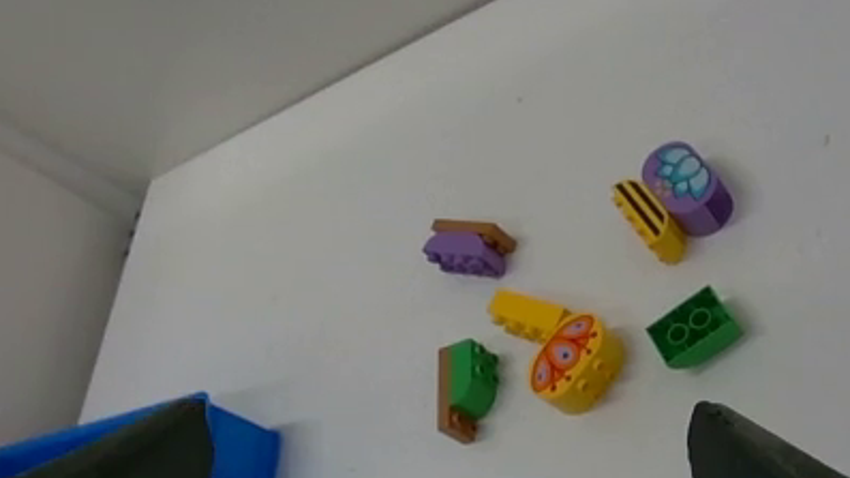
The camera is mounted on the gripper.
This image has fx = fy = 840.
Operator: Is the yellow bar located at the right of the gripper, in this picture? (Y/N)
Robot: Y.
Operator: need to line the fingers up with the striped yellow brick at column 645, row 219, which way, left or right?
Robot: Right, as far as I can tell.
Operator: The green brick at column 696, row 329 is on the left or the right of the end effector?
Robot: right
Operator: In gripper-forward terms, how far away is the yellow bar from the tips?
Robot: The yellow bar is 28.8 centimeters ahead.
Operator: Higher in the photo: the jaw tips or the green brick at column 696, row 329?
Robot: The green brick at column 696, row 329 is higher in the photo.
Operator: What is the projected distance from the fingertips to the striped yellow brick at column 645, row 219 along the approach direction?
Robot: Approx. 31.9 centimeters.
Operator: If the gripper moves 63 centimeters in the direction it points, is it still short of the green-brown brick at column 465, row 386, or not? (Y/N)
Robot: N.
